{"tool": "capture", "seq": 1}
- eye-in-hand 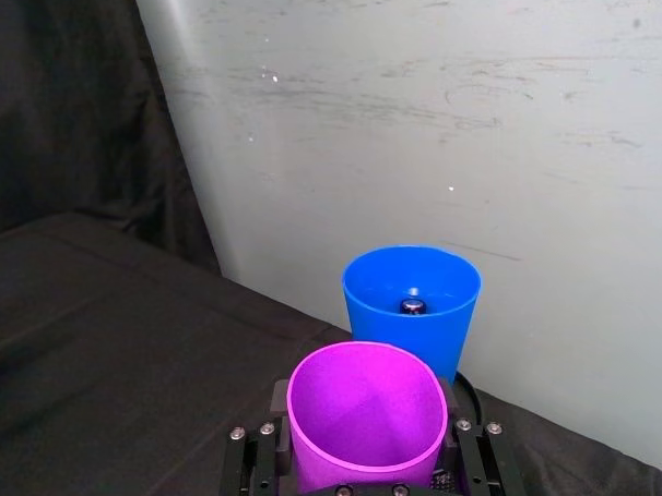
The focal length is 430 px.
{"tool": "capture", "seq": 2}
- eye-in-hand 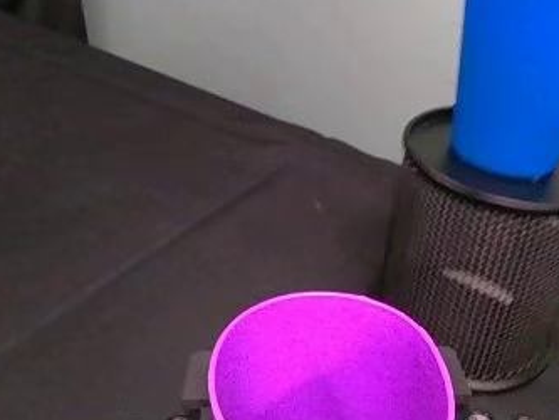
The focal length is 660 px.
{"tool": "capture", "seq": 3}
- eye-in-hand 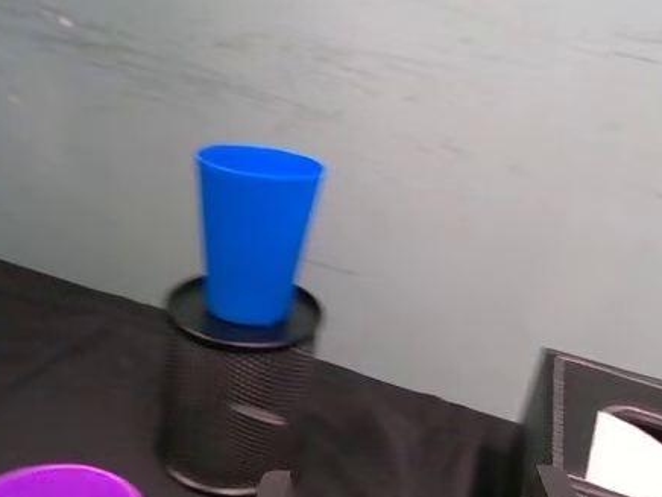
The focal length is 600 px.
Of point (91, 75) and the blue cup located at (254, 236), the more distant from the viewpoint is point (91, 75).
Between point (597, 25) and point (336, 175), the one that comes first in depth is point (597, 25).
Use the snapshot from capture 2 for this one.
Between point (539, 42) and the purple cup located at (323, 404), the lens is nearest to the purple cup located at (323, 404).
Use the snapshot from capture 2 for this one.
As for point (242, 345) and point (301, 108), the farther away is point (301, 108).
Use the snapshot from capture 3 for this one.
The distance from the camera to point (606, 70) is 60.9 cm.
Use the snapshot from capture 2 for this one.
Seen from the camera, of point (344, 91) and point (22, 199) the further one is point (344, 91).
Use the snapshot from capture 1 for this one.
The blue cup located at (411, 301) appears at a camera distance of 22.9 cm.
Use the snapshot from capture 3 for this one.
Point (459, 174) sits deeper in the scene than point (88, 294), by 18.1 cm.
